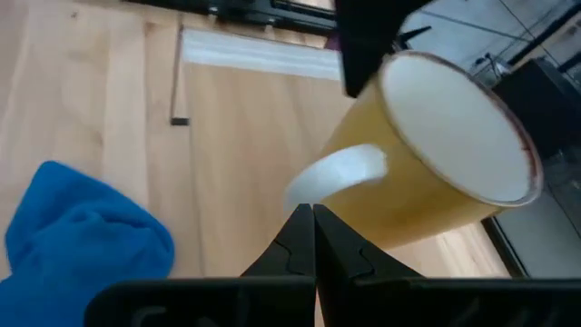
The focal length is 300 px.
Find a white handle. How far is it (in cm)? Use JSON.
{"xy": [354, 166], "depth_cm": 11.8}
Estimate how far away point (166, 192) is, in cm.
34.3
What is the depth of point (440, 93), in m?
0.151
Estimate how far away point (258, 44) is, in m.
0.316
